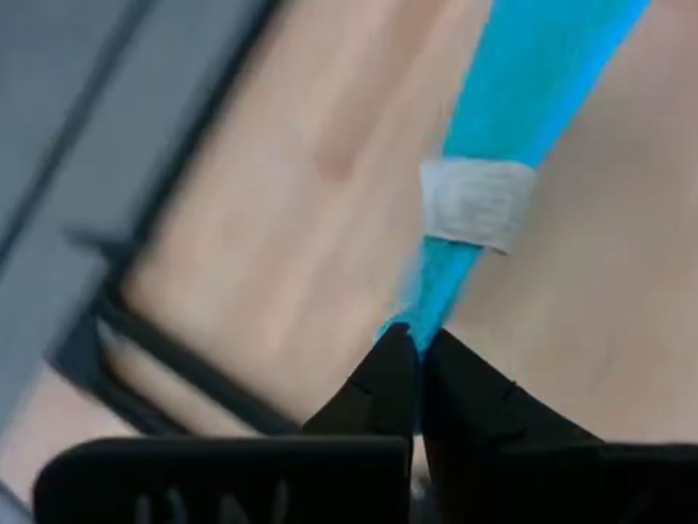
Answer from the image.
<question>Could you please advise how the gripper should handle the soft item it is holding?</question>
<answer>Grip firmly, move slowly, avoid snagging</answer>
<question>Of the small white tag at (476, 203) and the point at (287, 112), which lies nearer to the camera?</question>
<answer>The small white tag at (476, 203).</answer>
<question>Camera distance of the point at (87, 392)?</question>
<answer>42.7 cm.</answer>
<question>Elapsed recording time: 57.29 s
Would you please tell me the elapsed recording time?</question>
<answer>The elapsed recording time is 57.29 s.</answer>
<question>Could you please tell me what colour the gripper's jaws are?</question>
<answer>Black</answer>
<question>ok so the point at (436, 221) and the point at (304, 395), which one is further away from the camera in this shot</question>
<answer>The point at (304, 395).</answer>
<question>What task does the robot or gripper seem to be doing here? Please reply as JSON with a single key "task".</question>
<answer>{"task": "holding or lifting a piece of fabric with the gripper"}</answer>
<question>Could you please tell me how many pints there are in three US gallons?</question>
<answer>There are 24 US pints in three US gallons.</answer>
